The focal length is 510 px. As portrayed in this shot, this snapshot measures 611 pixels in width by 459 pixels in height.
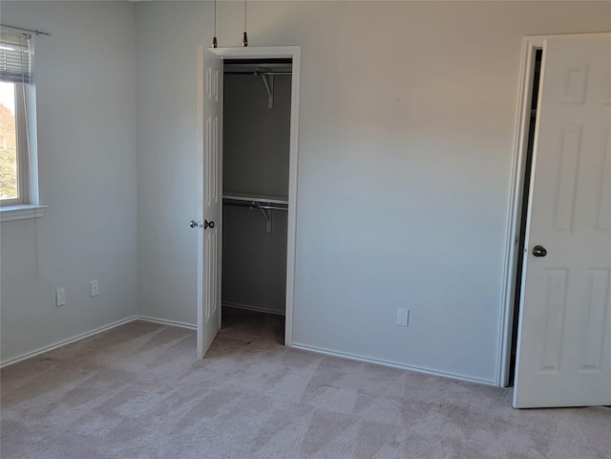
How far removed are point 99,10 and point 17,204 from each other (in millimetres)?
1477

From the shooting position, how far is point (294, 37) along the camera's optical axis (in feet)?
11.1

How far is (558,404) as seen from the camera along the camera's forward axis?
115 inches

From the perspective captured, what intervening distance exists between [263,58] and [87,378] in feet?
7.81

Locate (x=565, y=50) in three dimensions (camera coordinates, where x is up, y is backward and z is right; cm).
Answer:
(93, -265, 136)

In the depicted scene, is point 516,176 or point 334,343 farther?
point 334,343

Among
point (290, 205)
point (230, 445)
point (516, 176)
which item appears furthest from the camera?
point (290, 205)

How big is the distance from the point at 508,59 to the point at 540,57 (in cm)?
35

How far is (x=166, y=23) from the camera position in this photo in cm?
376

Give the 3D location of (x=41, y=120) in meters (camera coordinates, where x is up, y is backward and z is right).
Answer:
(0.70, -3.27, -1.70)

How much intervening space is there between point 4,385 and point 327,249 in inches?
83.8

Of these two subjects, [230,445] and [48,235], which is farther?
[48,235]

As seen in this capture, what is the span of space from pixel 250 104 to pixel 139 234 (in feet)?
4.69

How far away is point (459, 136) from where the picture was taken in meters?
3.11

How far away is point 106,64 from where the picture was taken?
370 cm

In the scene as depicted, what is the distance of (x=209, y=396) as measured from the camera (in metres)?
2.92

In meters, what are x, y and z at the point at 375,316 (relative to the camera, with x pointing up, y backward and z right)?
(-0.59, -3.46, 0.48)

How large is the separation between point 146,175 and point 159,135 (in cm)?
34

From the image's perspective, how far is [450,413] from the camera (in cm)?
283

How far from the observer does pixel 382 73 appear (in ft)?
10.6

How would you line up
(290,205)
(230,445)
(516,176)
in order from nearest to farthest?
(230,445) → (516,176) → (290,205)

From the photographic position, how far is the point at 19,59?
124 inches

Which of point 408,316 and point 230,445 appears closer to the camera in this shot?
point 230,445
